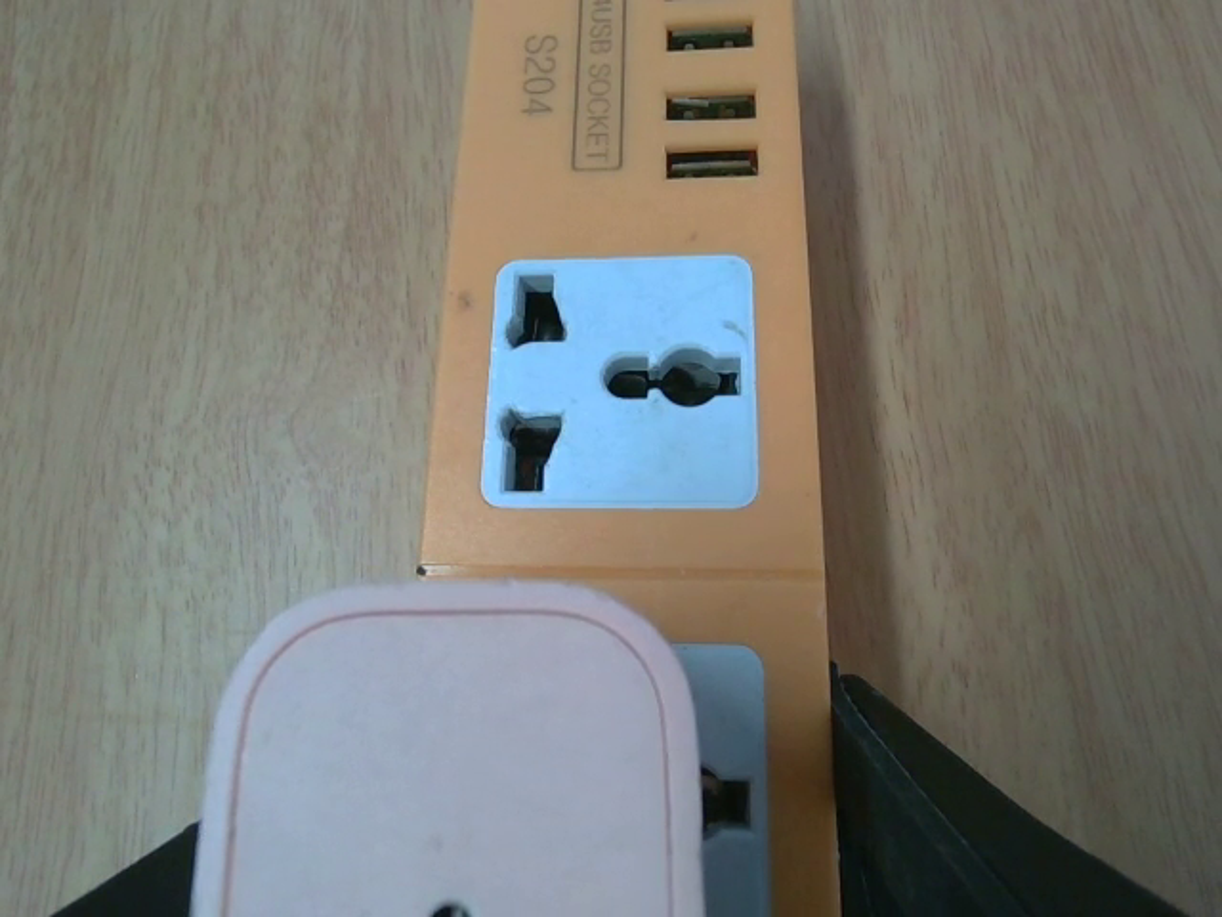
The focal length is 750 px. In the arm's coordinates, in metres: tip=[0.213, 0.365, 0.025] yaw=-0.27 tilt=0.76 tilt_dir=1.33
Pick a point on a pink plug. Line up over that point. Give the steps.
Pink plug: pixel (449, 765)
Where the gripper would land: (610, 719)
Error right in the image: about -0.008 m
Error up in the image: about -0.001 m
Image right, in the arm's axes = (cos(yaw), sin(yaw)) = (cos(-0.27), sin(-0.27)) = (0.964, -0.267)
Image up, in the arm's axes = (-sin(yaw), cos(yaw)) = (0.267, 0.964)
Move = error right * image right + error up * image up = -0.008 * (0.964, -0.267) + (-0.001) * (0.267, 0.964) = (-0.008, 0.001) m
New position = tip + move = (0.213, 0.365) + (-0.008, 0.001) = (0.205, 0.366) m
Distance to move = sqrt((-0.008)^2 + 0.001^2) = 0.008 m
Lined up before the move (within 0.02 m)? 0.008 < 0.02, so yes
